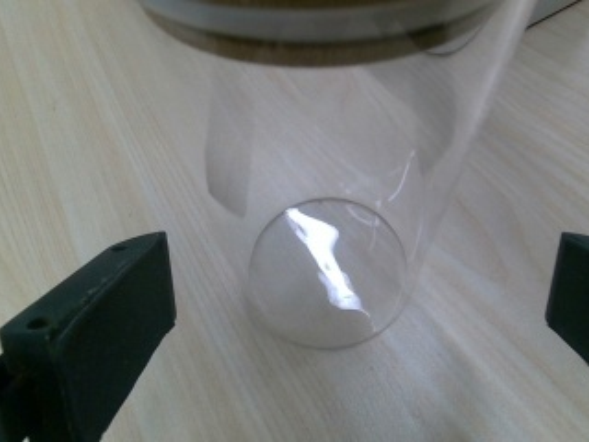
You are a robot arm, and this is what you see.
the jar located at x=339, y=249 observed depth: 6.2 inches
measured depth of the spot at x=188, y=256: 6.3 inches
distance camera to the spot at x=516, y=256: 5.8 inches
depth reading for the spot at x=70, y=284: 2.7 inches
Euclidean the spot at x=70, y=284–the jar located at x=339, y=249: 4.1 inches
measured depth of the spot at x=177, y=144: 7.6 inches
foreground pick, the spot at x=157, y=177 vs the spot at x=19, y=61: The spot at x=157, y=177
